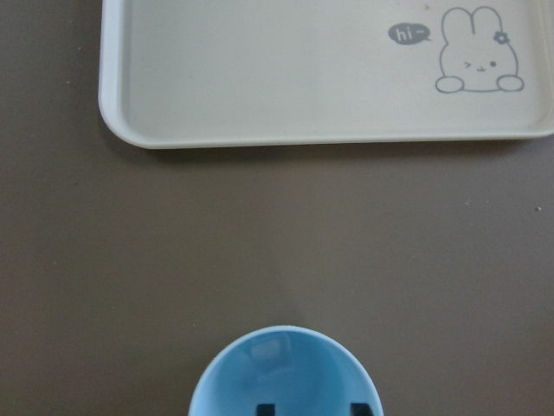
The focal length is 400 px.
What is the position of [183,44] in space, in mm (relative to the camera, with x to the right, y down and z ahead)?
(-63, -109, 269)

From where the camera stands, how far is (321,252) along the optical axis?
0.249 meters

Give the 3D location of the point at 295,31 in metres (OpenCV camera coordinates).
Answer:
(0.012, -0.119, 0.272)

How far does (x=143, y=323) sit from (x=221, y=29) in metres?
0.197

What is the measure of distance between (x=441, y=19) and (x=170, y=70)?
0.617 ft

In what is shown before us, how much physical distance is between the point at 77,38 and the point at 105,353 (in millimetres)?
206

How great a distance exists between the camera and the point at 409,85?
267mm

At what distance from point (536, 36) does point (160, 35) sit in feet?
0.842

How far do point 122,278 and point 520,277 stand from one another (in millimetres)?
246

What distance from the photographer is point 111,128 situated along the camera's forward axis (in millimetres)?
248

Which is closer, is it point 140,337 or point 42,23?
point 140,337

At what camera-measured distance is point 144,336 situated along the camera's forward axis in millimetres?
239

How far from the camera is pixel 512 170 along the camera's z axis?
0.851ft

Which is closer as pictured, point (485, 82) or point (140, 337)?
point (140, 337)

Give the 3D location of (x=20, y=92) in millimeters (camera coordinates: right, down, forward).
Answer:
(-170, -76, 263)

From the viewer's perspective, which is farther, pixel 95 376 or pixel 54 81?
pixel 54 81

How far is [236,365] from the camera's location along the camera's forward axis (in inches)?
8.92

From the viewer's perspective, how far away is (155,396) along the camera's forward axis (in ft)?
0.765

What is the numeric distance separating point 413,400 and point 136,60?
0.276 metres

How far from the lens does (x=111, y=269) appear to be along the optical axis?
245 millimetres

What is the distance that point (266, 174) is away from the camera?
256 mm
